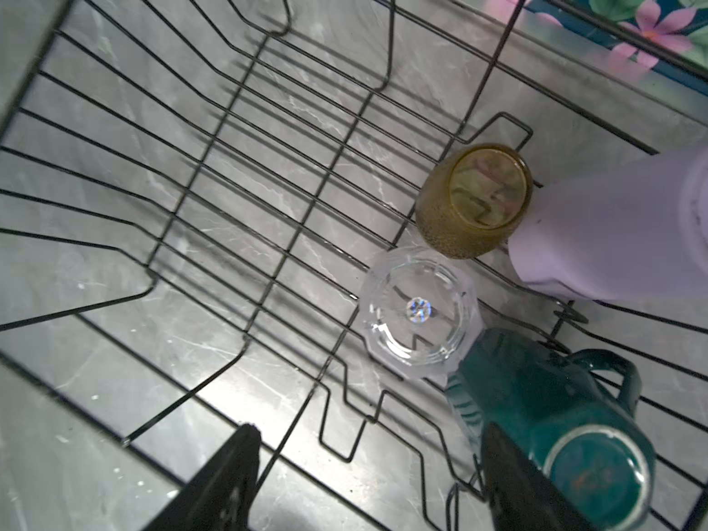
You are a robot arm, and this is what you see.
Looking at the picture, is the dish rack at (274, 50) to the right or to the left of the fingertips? left
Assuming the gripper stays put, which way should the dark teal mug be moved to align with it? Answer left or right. left
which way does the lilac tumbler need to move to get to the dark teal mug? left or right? left
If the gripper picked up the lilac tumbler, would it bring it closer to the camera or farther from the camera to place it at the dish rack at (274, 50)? farther
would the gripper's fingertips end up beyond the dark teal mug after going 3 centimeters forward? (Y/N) N
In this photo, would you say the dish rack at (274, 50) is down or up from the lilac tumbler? up
